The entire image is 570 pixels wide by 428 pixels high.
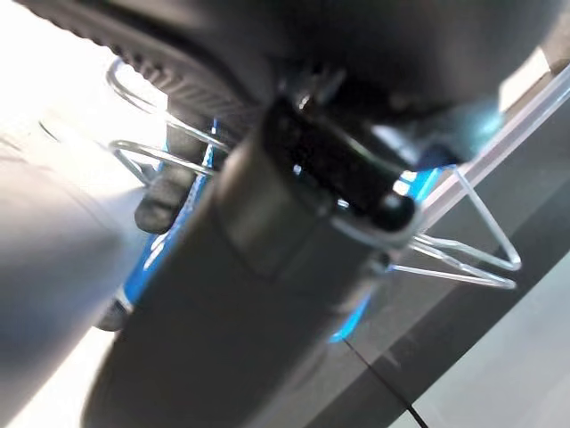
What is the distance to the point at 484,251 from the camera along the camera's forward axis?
48.5 cm

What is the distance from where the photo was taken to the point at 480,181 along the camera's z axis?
45.7 centimetres

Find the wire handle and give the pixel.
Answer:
(135, 148)

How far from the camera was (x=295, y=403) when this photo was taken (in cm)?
46.7
